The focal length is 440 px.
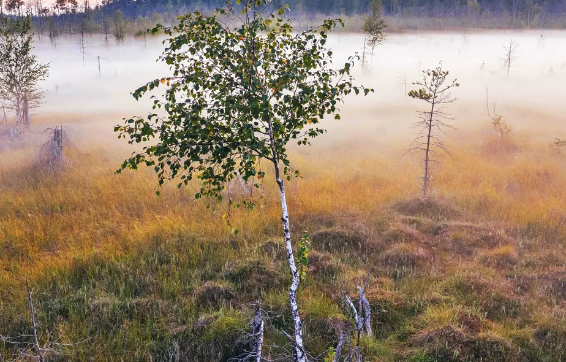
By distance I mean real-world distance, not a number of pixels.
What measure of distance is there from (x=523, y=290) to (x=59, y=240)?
10595 mm

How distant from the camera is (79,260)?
9.75 m

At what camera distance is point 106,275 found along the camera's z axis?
9.11 meters

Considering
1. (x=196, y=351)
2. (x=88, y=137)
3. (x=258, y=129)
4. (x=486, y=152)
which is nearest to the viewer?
(x=258, y=129)

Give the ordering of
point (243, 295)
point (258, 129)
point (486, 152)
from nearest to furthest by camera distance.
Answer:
point (258, 129) < point (243, 295) < point (486, 152)

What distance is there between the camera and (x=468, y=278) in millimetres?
8712

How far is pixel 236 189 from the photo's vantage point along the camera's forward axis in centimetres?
1551

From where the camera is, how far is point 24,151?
77.8ft

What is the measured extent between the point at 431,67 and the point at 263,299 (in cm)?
6330

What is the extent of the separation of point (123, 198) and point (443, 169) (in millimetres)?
12383

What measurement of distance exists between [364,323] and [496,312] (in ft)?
8.12

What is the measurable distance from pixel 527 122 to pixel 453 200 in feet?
61.1

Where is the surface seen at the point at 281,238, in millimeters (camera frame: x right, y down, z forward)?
(-27, 1392, 10755)

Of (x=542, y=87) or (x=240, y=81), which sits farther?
(x=542, y=87)

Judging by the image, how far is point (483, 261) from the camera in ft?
32.1

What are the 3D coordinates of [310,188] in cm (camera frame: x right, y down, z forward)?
(99, 27, 1552)

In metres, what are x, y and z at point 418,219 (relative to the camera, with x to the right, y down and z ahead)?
(3.83, 1.10, 12.35)

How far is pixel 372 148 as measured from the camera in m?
23.2

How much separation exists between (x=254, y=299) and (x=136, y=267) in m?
3.01

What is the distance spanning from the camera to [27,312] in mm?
7640

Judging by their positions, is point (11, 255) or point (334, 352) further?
point (11, 255)

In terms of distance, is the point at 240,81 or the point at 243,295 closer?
the point at 240,81

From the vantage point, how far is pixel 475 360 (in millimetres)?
6249
